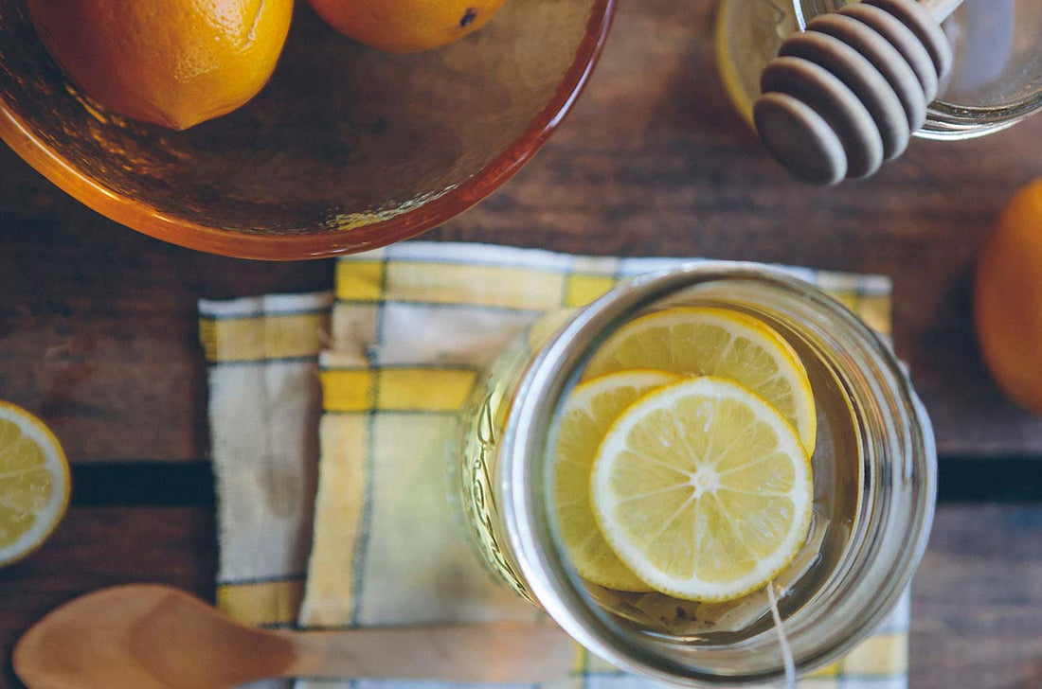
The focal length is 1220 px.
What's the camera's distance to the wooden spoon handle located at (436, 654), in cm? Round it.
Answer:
34 cm
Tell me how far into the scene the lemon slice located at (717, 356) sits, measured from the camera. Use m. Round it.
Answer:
0.29 m
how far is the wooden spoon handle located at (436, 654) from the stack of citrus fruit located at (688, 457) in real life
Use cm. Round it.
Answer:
10 cm
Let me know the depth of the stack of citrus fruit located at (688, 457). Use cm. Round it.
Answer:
28 cm
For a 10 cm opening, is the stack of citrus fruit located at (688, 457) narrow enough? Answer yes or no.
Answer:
yes
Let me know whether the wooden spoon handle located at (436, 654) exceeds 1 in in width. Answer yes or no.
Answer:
no
